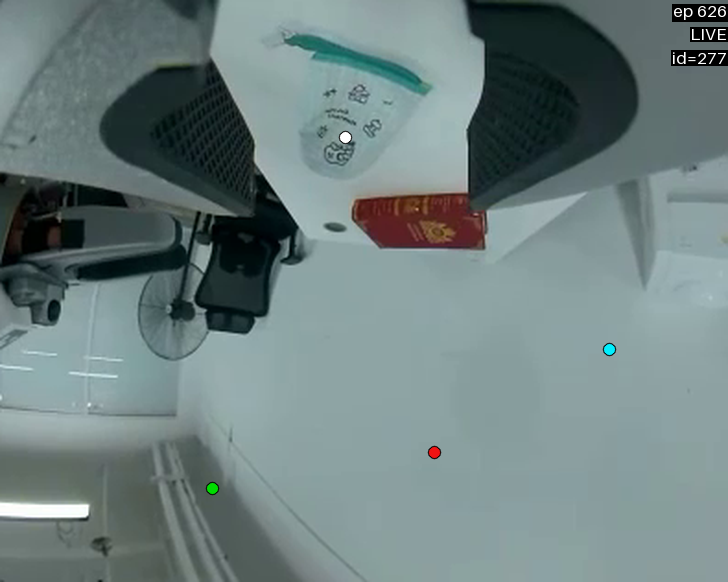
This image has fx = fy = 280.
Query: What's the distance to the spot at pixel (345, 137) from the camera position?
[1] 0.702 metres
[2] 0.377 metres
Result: 2
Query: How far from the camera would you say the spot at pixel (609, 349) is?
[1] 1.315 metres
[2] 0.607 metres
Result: 2
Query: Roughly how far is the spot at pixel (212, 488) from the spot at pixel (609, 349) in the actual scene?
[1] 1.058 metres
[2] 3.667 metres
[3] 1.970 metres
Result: 2
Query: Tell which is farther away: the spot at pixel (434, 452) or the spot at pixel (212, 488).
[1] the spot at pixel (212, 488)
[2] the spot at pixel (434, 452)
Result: 1
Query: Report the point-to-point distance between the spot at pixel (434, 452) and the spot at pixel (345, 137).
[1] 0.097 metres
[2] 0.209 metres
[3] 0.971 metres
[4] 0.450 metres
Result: 3
